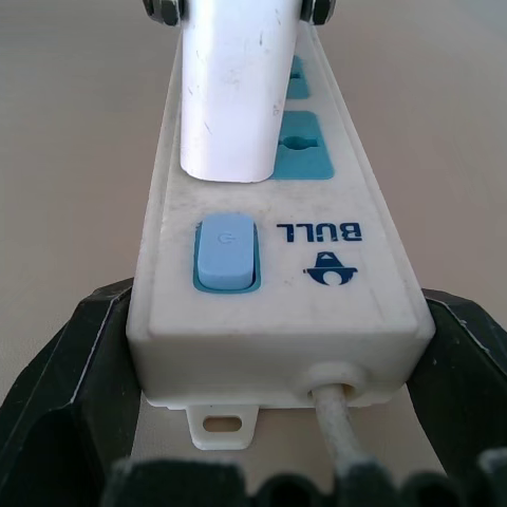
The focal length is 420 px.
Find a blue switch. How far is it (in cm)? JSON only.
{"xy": [224, 251], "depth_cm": 8.1}
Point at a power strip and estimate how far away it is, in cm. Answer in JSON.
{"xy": [278, 276], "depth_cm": 8.1}
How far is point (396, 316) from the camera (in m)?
0.075
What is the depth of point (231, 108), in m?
0.088
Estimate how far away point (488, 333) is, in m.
0.069
